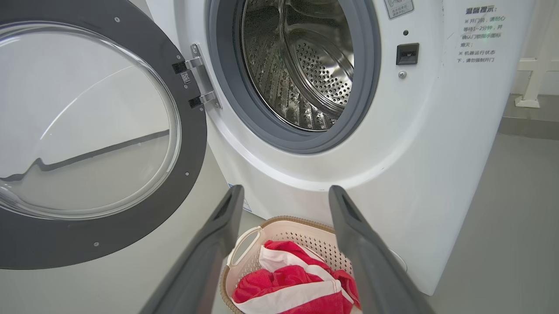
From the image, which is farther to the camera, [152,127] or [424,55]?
[152,127]

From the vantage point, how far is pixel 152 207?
0.486 m

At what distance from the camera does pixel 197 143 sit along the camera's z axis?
1.713 feet

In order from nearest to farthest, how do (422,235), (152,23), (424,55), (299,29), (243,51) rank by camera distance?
(424,55)
(422,235)
(152,23)
(243,51)
(299,29)

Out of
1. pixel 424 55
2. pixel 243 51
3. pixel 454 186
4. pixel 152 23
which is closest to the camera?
pixel 424 55

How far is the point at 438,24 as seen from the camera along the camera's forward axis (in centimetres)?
20.4

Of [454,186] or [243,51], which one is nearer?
[454,186]

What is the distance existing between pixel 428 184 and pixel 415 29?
0.197m

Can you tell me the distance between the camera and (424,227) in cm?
33.1

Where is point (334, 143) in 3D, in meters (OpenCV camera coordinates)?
(0.098, -0.021, 0.376)

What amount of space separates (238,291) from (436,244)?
363mm

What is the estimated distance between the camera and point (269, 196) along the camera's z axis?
1.923 ft

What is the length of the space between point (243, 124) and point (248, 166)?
4.52 inches

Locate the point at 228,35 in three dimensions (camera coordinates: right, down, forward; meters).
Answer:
(-0.104, -0.245, 0.431)

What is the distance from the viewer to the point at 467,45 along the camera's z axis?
0.633 ft

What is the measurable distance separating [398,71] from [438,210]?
20.4 cm

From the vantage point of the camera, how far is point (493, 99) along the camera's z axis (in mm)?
201

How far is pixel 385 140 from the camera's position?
12.30 inches

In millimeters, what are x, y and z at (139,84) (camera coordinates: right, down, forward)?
(-280, -144, 423)

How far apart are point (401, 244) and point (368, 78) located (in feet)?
0.978

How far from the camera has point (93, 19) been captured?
0.344 m

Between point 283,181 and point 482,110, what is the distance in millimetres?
370

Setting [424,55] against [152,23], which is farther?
[152,23]
